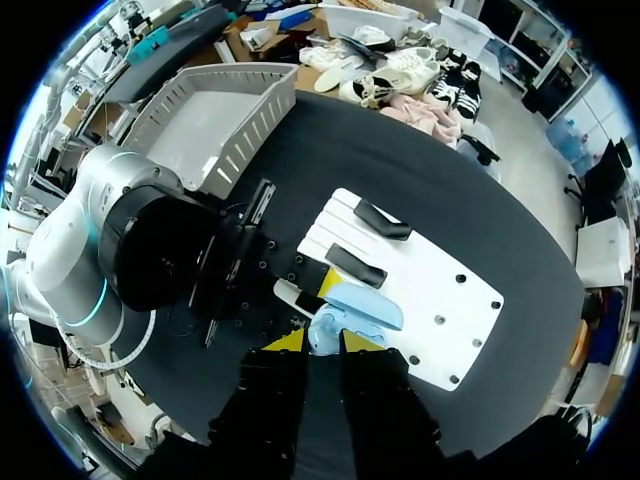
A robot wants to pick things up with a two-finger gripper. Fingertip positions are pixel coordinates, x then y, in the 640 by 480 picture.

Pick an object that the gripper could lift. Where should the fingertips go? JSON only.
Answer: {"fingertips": [[344, 282], [363, 250]]}

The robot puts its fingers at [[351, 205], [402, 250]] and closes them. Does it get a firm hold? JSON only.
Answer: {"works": true}

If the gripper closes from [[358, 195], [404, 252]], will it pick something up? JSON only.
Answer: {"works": true}

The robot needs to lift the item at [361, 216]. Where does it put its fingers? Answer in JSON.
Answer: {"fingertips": [[370, 239], [388, 210]]}

